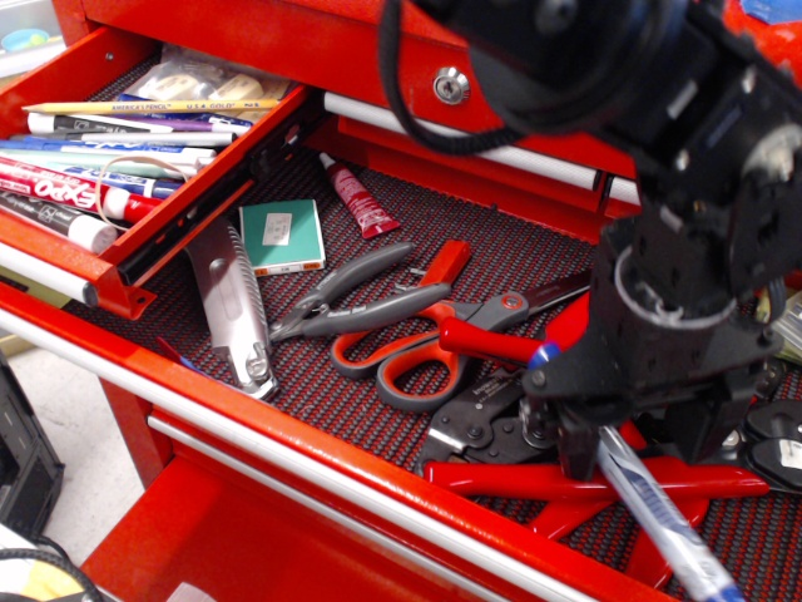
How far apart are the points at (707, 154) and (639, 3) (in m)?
0.059
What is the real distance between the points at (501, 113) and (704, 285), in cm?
10.6
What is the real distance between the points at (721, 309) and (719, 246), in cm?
3.1
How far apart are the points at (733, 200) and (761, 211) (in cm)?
0.7
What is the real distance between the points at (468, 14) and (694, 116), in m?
0.078
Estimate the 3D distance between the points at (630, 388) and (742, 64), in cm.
13.7
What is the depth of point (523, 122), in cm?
15.8
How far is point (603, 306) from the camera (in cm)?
29.0
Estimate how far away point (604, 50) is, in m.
0.139
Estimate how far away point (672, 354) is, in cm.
26.6
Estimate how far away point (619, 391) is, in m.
0.280
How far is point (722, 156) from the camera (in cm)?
18.6
